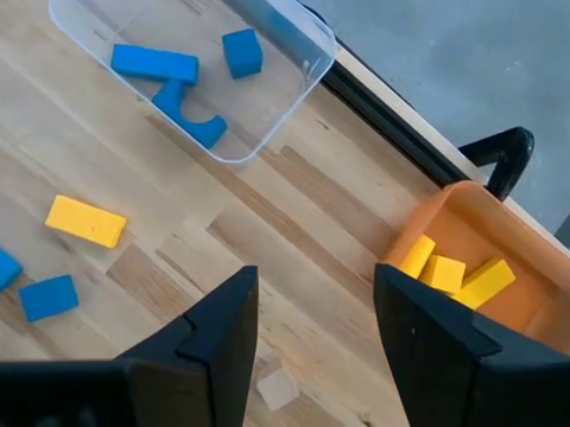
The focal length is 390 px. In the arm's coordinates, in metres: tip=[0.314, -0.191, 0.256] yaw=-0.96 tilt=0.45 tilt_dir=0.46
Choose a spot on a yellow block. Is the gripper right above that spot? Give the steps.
Yellow block: pixel (77, 218)
Going straight down, the gripper lands at: (275, 257)
Error right in the image ≈ -0.178 m
Error up in the image ≈ 0.035 m
Image right, in the arm's axes = (cos(yaw), sin(yaw)) = (cos(-0.96), sin(-0.96)) = (0.574, -0.819)
Image up, in the arm's axes = (-sin(yaw), cos(yaw)) = (0.819, 0.574)
Move = error right × image right + error up × image up = -0.178 × (0.574, -0.819) + 0.035 × (0.819, 0.574) = (-0.074, 0.166) m
Target = tip + move = (0.314, -0.191) + (-0.074, 0.166) = (0.240, -0.025) m
Distance to move = √((-0.074)² + 0.166²) = 0.182 m
Lined up (within 0.02 m)? 0.182 ≥ 0.02, so no
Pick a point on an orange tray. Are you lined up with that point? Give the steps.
Orange tray: pixel (557, 306)
Going straight down, the gripper lands at: (275, 257)
Error right in the image ≈ 0.286 m
Error up in the image ≈ -0.051 m
Image right, in the arm's axes = (cos(yaw), sin(yaw)) = (cos(-0.96), sin(-0.96)) = (0.574, -0.819)
Image up, in the arm's axes = (-sin(yaw), cos(yaw)) = (0.819, 0.574)
Move = error right × image right + error up × image up = 0.286 × (0.574, -0.819) + (-0.051) × (0.819, 0.574) = (0.122, -0.264) m
Target = tip + move = (0.314, -0.191) + (0.122, -0.264) = (0.436, -0.455) m
Distance to move = √(0.122² + (-0.264)²) = 0.291 m
Lined up (within 0.02 m)? 0.291 ≥ 0.02, so no
